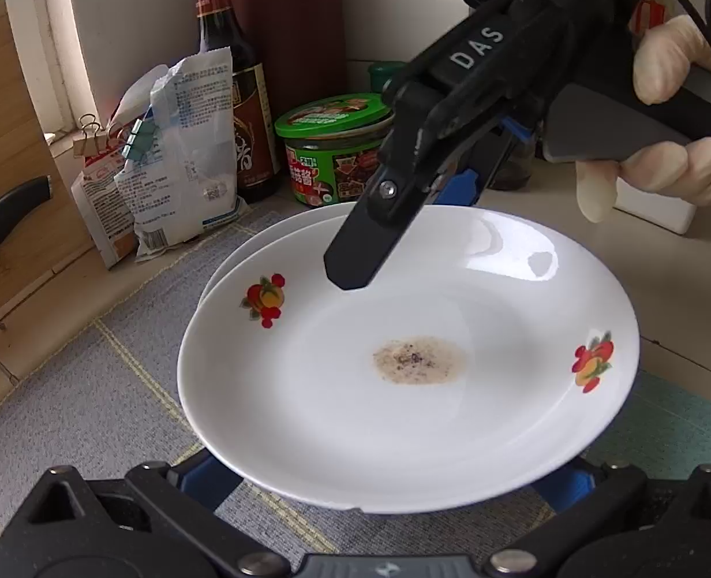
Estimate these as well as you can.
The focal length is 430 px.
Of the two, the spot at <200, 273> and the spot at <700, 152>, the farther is the spot at <200, 273>.
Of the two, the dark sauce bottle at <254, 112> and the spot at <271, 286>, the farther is the dark sauce bottle at <254, 112>.
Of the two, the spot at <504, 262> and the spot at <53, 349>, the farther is the spot at <53, 349>.
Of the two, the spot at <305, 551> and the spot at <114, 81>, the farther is the spot at <114, 81>.
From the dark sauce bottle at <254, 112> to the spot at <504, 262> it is 26.7 centimeters.
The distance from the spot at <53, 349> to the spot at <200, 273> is 13.5 centimeters.
